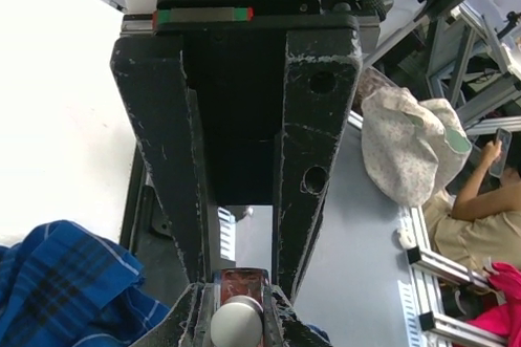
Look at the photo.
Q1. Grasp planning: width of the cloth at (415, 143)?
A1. 17.3 cm.

